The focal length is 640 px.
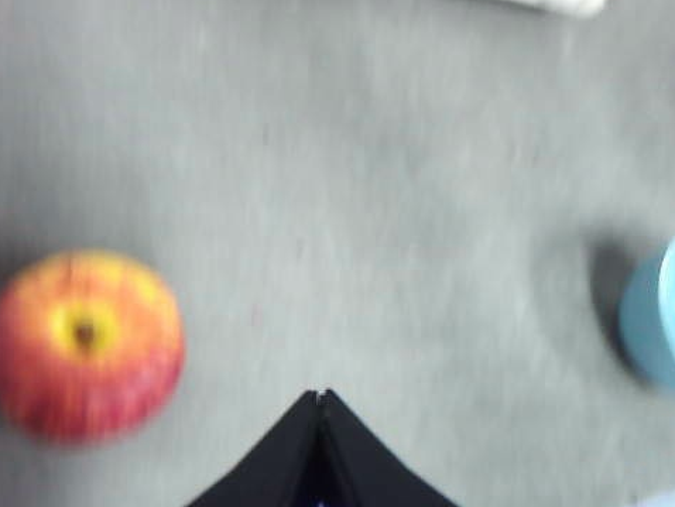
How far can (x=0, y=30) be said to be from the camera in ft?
1.043

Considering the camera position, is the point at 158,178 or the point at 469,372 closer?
the point at 158,178

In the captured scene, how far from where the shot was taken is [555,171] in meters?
0.485

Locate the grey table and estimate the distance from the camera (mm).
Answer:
(350, 154), 398 mm

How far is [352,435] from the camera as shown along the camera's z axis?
107mm

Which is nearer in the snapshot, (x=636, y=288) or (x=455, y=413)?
(x=455, y=413)

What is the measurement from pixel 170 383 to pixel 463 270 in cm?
22.5

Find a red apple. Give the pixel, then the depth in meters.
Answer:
(84, 345), 0.226 meters

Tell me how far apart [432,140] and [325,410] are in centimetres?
34.1

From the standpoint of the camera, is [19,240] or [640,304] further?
[640,304]

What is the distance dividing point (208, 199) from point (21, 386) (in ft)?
0.494

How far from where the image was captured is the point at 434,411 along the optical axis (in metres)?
0.367

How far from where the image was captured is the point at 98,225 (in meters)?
0.309

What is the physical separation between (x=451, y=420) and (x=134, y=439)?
0.180 m

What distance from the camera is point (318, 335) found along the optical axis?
34.7cm

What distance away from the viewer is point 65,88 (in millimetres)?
324

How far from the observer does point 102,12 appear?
348 millimetres

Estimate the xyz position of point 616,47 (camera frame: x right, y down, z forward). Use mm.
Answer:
(242, -179, 577)

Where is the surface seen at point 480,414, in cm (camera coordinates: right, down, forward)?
(8.6, 9.6, 38.2)
